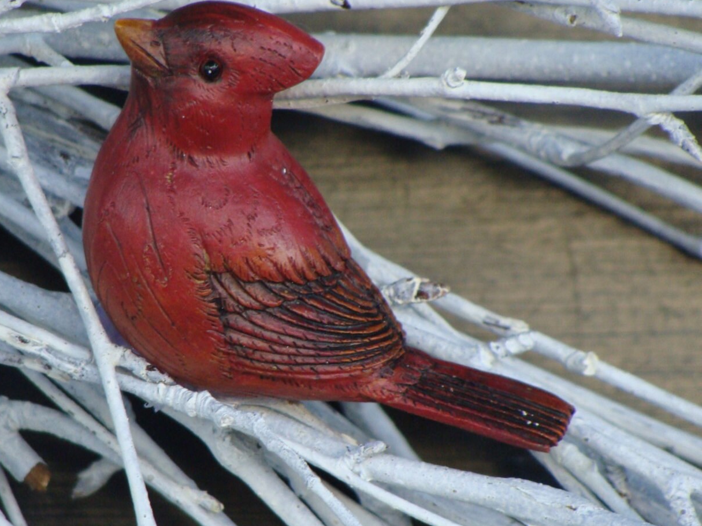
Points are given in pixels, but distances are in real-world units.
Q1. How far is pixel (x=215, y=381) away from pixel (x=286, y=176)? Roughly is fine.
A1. around 4cm

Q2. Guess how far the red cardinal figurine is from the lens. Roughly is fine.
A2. around 24cm

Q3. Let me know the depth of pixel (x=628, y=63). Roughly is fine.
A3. around 28cm

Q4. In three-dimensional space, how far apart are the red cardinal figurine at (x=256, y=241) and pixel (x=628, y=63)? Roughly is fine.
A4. around 10cm

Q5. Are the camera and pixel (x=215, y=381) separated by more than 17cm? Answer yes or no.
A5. yes

